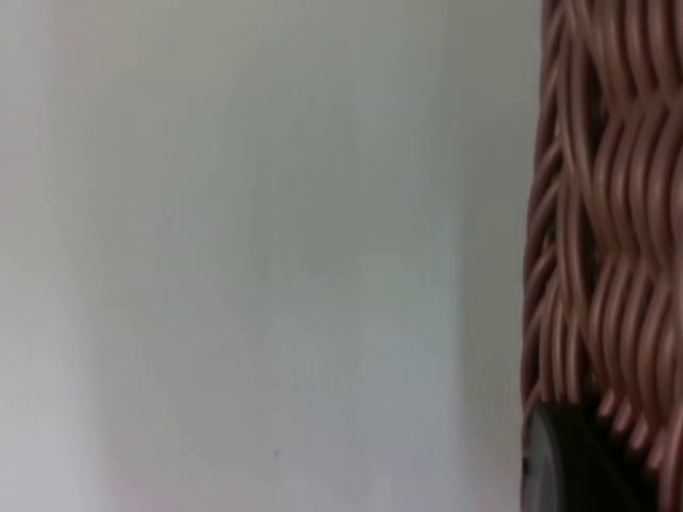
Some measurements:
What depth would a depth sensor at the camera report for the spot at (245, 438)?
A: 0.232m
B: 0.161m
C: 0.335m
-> A
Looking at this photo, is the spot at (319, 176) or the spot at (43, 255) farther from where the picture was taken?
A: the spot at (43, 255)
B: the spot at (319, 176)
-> B
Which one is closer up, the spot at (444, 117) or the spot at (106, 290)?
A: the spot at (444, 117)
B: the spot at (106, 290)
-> B
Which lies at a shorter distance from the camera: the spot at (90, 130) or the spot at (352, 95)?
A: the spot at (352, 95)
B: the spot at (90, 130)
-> B
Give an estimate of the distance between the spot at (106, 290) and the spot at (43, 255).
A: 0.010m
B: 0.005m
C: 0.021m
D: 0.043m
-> C
